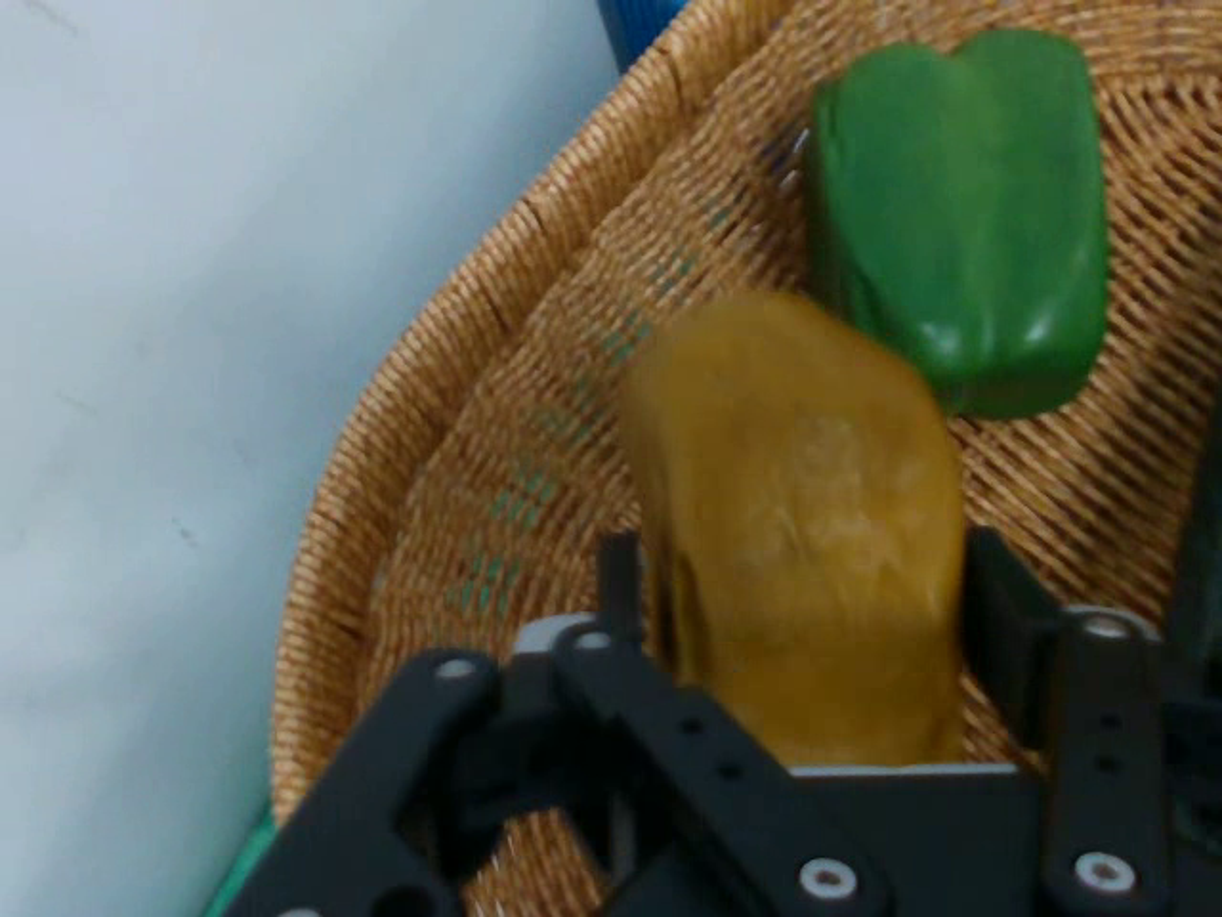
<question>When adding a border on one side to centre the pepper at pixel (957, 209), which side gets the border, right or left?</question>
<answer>right</answer>
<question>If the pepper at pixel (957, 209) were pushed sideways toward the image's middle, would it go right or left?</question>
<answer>left</answer>
